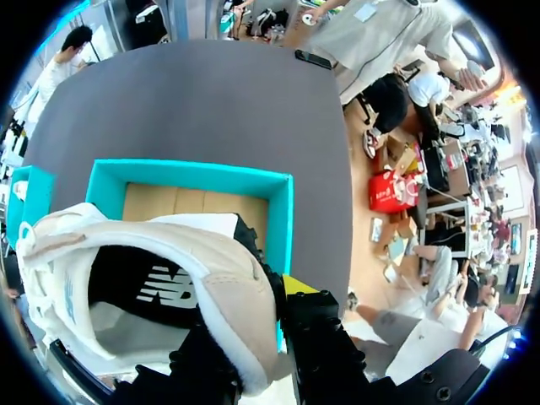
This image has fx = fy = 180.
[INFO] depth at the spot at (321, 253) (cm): 42
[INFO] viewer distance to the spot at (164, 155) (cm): 37
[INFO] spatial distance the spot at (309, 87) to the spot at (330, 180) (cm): 34
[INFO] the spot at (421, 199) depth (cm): 115
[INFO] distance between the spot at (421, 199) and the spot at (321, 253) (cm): 144
